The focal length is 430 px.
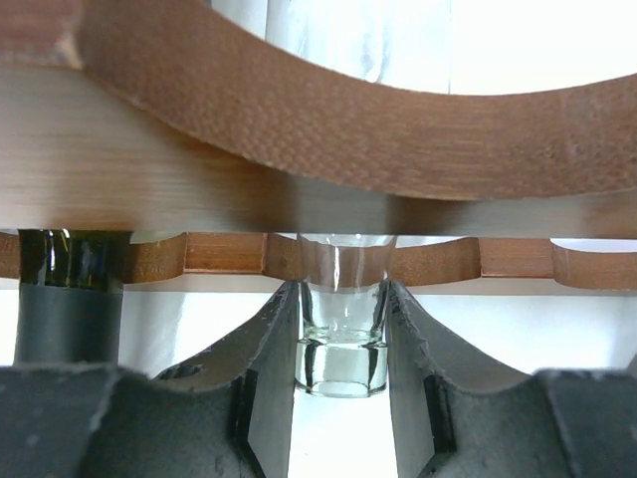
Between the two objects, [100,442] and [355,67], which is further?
[355,67]

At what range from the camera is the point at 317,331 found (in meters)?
0.129

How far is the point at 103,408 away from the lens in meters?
0.033

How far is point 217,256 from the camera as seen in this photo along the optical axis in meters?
0.147

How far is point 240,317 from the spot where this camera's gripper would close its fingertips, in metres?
0.049

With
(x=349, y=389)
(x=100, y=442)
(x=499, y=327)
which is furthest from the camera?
(x=499, y=327)

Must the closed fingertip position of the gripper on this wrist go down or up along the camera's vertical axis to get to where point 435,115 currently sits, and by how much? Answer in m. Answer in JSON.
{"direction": "up", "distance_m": 0.038}

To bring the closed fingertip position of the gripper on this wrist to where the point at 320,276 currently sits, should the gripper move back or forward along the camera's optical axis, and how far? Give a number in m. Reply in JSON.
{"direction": "back", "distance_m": 0.021}

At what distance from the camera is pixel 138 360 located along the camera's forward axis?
172 millimetres

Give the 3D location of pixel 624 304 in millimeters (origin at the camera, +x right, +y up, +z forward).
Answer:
(132, -28, 176)

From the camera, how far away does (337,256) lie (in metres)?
0.126

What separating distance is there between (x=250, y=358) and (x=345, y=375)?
52 millimetres

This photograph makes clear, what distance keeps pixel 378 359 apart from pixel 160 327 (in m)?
0.093

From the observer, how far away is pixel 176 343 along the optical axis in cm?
17.4

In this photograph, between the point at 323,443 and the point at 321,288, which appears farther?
the point at 323,443

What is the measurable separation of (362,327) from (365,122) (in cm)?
7.4

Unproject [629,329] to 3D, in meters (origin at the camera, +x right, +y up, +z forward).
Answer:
(0.133, -0.039, 0.174)

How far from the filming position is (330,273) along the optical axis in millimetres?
127

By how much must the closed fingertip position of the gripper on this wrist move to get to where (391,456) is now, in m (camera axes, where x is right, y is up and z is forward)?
(0.020, -0.067, 0.016)

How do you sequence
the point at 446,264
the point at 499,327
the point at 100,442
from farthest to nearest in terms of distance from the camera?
the point at 499,327
the point at 446,264
the point at 100,442

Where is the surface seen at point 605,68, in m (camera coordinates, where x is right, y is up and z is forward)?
(0.141, 0.084, 0.201)

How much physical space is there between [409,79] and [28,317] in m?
0.137

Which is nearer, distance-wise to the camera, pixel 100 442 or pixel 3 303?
pixel 100 442

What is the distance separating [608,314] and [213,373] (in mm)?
176

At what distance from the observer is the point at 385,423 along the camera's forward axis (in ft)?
0.550

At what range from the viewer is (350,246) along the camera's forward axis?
12.6 centimetres

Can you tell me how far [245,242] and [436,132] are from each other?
9.1 cm
